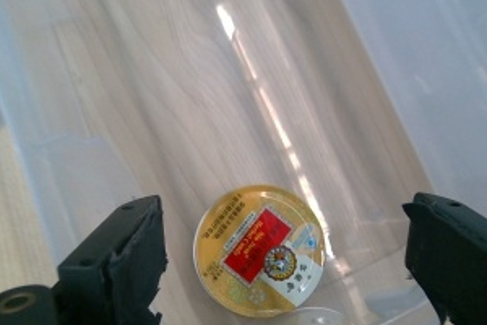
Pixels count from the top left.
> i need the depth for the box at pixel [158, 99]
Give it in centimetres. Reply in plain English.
In camera coordinates, the box at pixel [158, 99] has a depth of 21.7 cm.
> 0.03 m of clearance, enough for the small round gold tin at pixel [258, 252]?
Nope
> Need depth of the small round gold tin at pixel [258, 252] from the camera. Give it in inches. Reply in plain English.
The estimated depth of the small round gold tin at pixel [258, 252] from the camera is 7.3 in.
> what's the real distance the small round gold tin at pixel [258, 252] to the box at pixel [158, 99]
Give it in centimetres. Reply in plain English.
The Euclidean distance from the small round gold tin at pixel [258, 252] to the box at pixel [158, 99] measures 11.3 cm.
